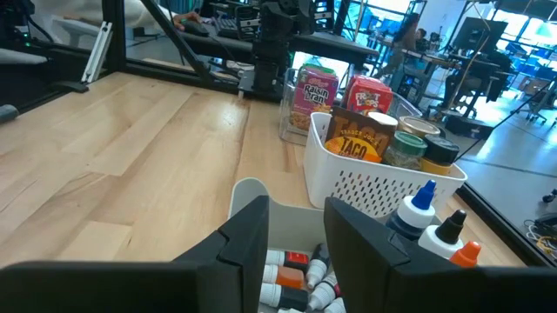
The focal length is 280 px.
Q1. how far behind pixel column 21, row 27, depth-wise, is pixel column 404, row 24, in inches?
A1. 123.9 in

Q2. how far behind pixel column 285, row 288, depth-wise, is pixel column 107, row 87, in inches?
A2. 14.1 in

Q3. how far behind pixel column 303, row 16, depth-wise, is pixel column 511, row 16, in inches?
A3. 124.9 in

